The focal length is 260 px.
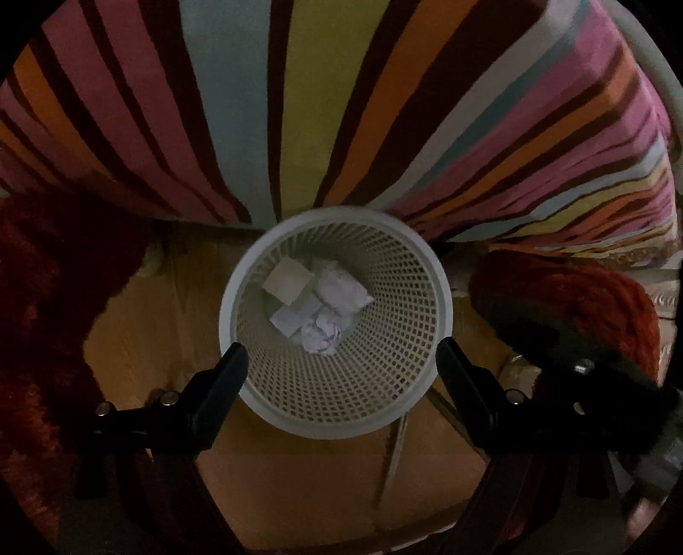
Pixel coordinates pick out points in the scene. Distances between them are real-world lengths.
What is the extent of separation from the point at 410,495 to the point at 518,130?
879mm

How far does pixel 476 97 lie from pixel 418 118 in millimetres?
31

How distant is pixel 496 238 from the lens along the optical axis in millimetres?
311

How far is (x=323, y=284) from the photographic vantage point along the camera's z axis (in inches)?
14.67

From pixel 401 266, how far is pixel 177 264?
14.87 inches

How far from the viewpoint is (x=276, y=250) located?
255 mm

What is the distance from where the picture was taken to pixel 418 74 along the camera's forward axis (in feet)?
0.261

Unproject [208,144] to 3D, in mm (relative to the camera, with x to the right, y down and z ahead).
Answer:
(-73, -73, 117)

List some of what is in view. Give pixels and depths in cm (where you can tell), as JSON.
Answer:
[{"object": "white wad", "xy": [342, 290], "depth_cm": 37.6}, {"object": "small pale box", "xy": [287, 282], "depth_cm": 34.0}, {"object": "white mesh wastebasket", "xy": [423, 261]}, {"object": "striped cover", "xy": [299, 107], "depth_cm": 10.1}]

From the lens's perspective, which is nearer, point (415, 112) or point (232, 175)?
point (415, 112)

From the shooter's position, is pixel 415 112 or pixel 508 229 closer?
pixel 415 112

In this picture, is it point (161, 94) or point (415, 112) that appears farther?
point (415, 112)

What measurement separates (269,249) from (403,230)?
13.5 centimetres

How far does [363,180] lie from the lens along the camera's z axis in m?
0.175

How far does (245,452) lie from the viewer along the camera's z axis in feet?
1.466

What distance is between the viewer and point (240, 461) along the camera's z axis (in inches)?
17.41

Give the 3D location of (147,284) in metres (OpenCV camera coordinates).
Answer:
(-0.355, 0.013, 0.389)

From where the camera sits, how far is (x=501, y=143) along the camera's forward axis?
11.6cm
